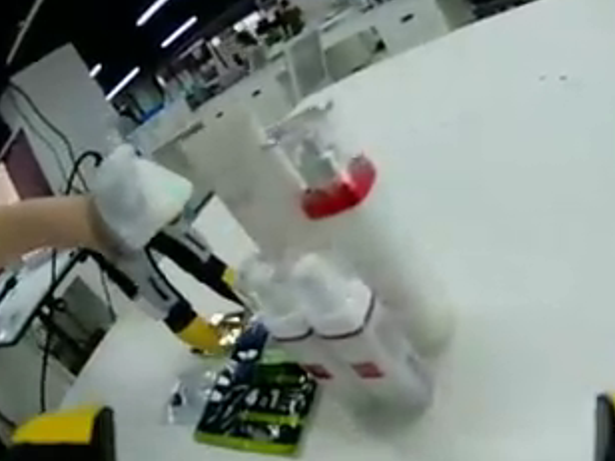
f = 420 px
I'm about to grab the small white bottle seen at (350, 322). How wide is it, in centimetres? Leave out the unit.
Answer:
3.7
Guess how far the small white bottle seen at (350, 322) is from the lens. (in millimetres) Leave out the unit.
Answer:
191
